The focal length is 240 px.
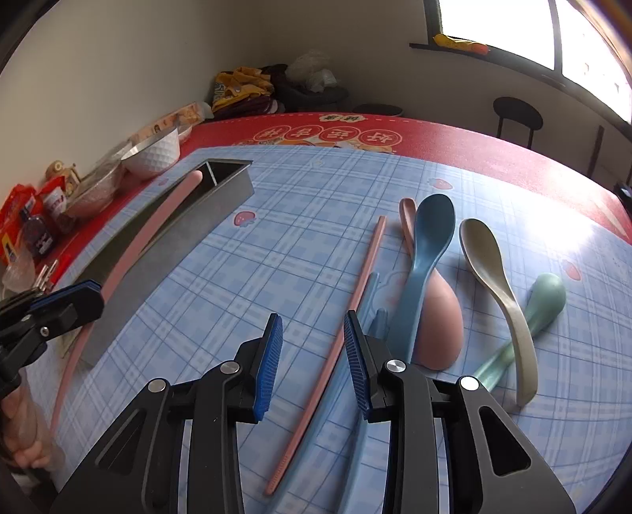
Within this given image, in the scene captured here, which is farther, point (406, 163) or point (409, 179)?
point (406, 163)

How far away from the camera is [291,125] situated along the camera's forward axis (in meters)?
0.46

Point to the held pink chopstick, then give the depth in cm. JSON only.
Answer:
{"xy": [141, 240], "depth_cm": 10.2}

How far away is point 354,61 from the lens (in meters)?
0.88

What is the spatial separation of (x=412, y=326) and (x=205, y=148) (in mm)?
529

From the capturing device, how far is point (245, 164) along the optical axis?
0.826ft

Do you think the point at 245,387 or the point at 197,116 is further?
the point at 197,116

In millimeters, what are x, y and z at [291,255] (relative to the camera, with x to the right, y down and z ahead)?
(-20, -2, 203)

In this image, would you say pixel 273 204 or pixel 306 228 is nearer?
pixel 306 228

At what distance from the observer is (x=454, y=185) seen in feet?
0.80

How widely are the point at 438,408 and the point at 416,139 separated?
0.39m

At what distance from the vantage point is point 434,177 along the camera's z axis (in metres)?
0.26

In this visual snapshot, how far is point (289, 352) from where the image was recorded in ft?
0.48

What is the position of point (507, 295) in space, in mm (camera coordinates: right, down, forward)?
(131, 25, 128)

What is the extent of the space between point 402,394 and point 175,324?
0.578ft

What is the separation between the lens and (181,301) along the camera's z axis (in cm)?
18.4

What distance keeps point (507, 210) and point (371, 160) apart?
7.20 inches

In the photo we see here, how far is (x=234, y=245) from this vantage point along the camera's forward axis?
0.726 ft
